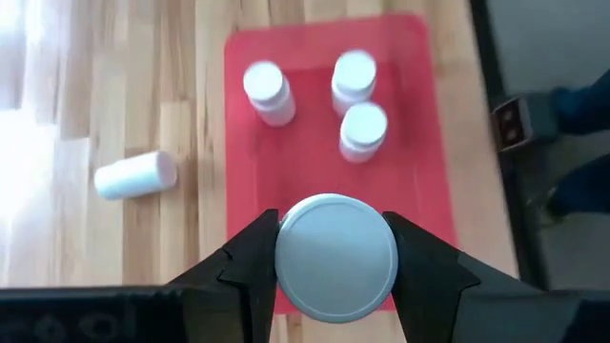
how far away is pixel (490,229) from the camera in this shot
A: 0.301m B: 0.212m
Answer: A
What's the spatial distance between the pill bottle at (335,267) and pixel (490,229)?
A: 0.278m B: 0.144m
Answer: A
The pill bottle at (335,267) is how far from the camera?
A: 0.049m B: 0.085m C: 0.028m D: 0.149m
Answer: B
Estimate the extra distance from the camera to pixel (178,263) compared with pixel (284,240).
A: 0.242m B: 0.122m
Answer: A
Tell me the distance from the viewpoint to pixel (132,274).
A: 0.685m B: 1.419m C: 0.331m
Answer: C
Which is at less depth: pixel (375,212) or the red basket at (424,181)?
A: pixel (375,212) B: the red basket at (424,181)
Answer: A
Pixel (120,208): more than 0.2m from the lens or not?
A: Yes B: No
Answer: A
